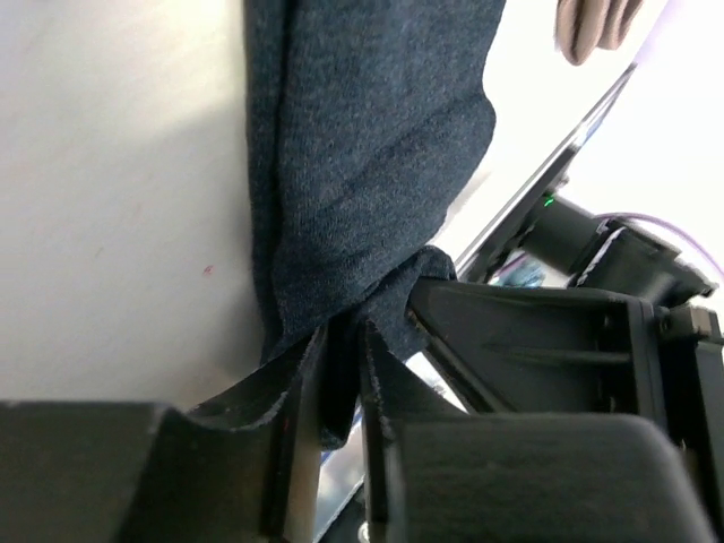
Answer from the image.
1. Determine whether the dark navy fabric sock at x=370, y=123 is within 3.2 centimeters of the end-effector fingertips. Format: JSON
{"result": false}
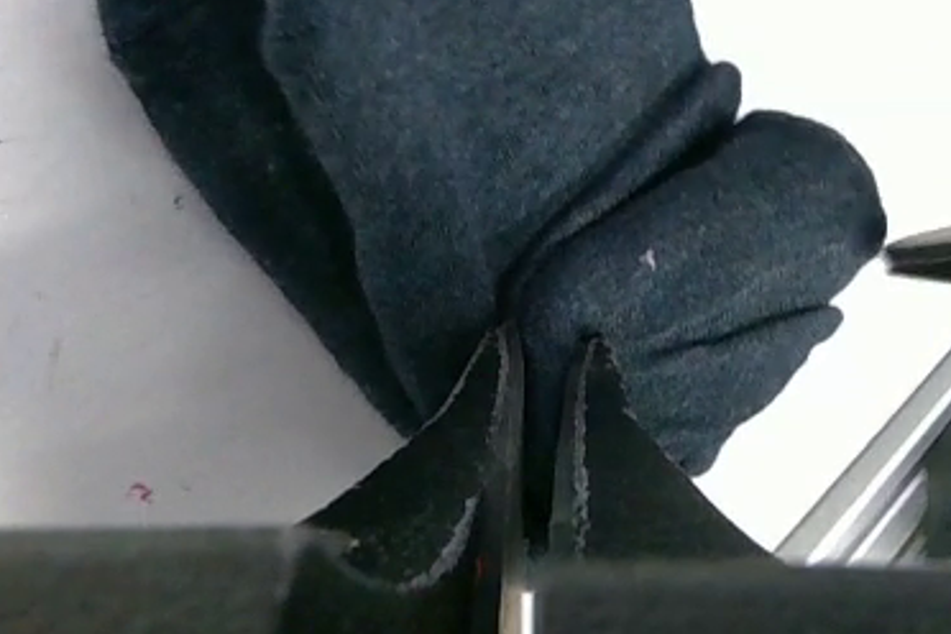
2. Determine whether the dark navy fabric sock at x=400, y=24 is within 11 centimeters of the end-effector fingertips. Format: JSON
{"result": true}
